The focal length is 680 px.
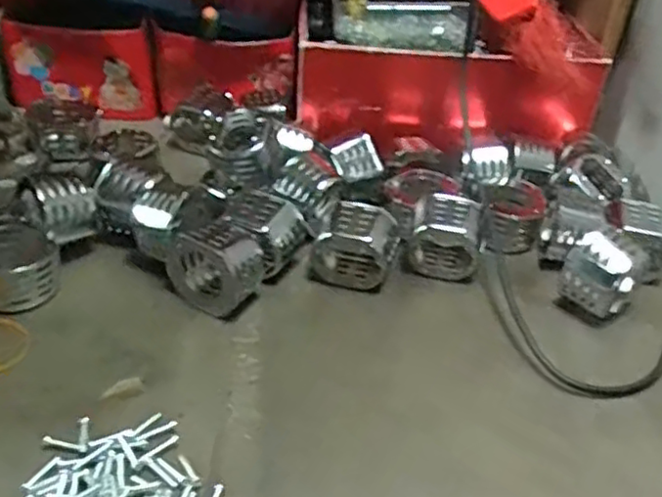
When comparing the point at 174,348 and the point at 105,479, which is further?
the point at 174,348

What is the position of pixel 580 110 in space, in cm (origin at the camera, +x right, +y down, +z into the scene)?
(22.5, -12.5, 61.1)

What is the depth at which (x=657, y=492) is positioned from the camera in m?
0.362

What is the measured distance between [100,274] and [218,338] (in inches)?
3.89

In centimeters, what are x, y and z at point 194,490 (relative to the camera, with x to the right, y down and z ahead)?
(-6.8, 12.0, 34.2)

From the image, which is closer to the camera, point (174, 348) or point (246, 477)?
point (246, 477)

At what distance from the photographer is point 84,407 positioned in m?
0.377

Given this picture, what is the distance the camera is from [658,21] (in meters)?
0.561

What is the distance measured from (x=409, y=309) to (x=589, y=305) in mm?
124

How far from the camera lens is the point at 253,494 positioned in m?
0.352

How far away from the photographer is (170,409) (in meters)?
0.386

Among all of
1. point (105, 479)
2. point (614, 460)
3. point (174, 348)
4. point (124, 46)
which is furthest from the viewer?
point (124, 46)

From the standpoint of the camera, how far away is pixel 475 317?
468 mm

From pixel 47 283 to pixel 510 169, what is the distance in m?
0.361

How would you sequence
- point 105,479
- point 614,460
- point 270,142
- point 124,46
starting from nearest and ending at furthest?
point 105,479
point 614,460
point 270,142
point 124,46

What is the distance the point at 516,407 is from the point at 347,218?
0.549ft

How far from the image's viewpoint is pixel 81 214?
1.577 ft

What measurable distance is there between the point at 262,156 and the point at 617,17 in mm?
349

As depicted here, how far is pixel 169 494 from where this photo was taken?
336 millimetres

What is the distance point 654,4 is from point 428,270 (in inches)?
12.12

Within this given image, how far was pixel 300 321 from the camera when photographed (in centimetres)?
46.2

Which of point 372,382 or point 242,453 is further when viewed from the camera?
point 372,382

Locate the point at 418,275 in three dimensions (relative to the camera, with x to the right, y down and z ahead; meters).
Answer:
(0.064, 0.020, 0.504)
